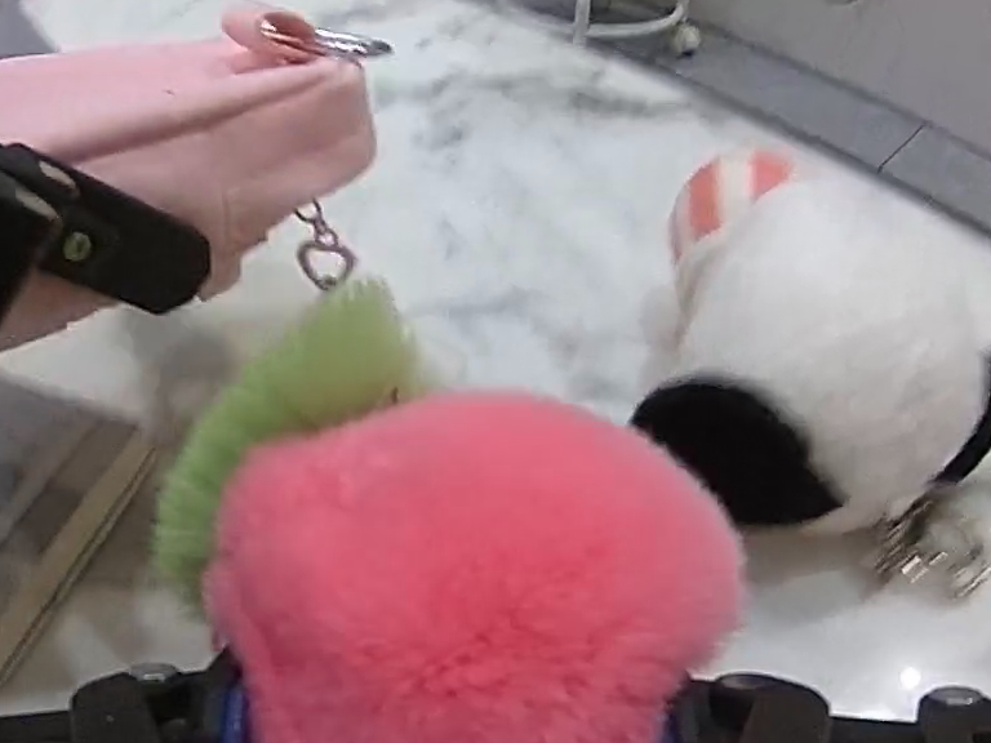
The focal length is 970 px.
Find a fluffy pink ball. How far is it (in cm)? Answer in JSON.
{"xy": [471, 635], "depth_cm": 9.3}
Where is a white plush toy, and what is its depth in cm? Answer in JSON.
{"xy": [832, 364], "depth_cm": 20.1}
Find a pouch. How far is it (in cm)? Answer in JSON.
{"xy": [200, 145], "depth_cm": 18.3}
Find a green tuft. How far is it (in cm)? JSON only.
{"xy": [290, 428], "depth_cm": 12.1}
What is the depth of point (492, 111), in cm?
39.4
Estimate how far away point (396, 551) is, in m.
0.10
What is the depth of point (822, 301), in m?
0.21
